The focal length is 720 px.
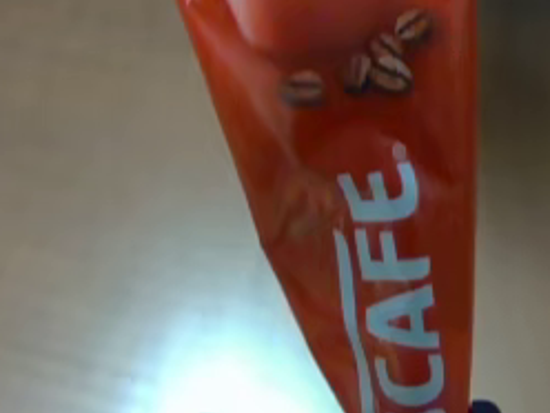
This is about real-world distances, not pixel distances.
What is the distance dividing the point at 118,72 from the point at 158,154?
0.061 feet

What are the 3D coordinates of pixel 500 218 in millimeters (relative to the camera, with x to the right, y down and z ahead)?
(47, 3, 145)

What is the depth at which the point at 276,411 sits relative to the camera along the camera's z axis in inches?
6.42

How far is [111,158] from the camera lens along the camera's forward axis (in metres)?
0.160

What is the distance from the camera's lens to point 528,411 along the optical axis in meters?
0.151

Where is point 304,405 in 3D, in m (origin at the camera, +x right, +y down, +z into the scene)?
(0.007, 0.044, 0.161)

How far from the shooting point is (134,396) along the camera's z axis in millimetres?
169

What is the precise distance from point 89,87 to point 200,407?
0.073 meters

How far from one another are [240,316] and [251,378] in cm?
1.4

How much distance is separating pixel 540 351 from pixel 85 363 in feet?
0.330

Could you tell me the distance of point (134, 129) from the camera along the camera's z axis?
158mm

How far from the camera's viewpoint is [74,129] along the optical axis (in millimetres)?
161

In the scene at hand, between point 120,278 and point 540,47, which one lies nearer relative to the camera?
point 540,47

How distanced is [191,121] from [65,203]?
3.3cm

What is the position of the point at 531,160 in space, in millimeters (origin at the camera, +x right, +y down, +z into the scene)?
(53, -9, 142)

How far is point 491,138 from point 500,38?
0.020 metres

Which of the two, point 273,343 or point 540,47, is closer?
point 540,47

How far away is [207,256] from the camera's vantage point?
0.525 ft

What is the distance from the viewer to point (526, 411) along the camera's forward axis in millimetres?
151

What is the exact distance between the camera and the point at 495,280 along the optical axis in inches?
5.82
